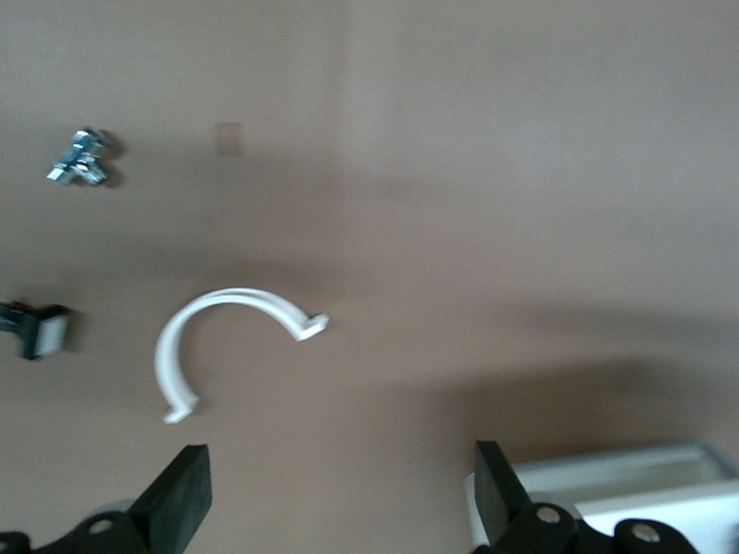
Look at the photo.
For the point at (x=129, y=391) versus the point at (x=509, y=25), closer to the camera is the point at (x=509, y=25).
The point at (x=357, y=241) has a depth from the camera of 43.5 centimeters.
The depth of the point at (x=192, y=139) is 40.2 centimeters.
